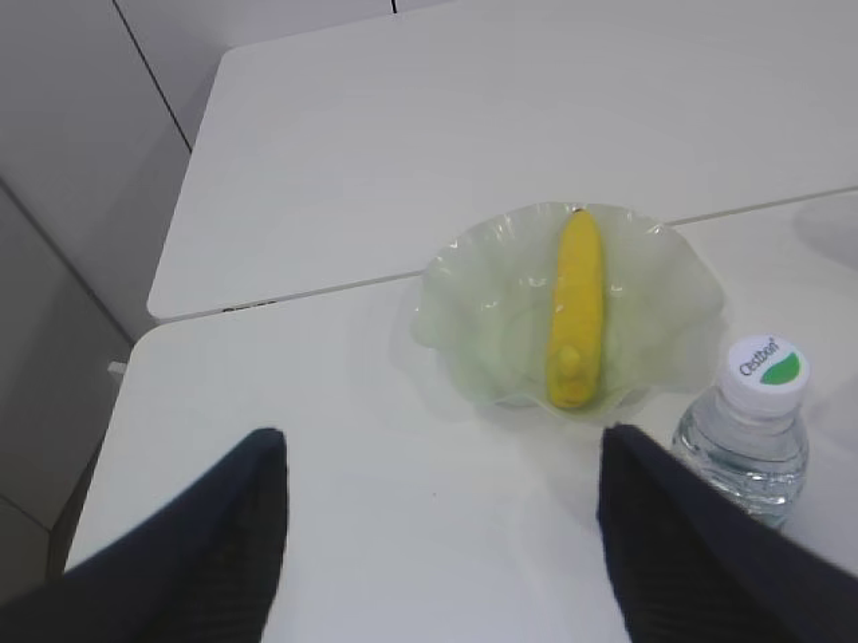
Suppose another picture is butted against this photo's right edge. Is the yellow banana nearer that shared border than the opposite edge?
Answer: yes
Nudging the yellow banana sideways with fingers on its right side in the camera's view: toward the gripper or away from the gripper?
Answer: toward the gripper
